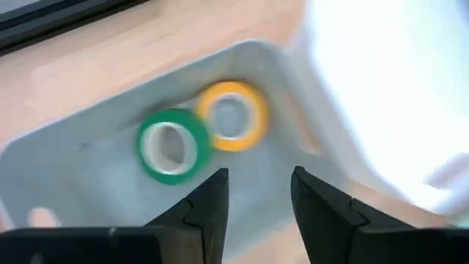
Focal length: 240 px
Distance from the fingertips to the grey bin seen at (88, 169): 16.9cm.
